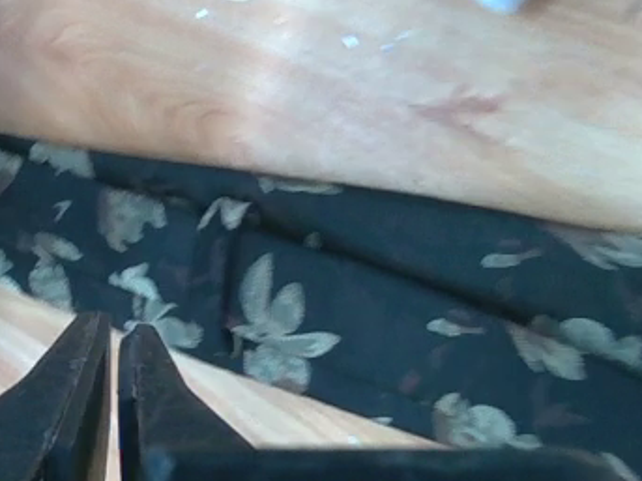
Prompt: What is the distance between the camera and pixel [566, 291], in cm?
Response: 21.9 cm

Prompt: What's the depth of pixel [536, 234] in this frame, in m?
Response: 0.220 m

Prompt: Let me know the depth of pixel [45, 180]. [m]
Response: 0.266 m

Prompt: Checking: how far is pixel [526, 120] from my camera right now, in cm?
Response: 22.3 cm

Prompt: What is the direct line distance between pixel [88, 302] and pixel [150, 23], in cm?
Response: 9.8 cm

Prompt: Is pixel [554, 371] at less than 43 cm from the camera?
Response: yes

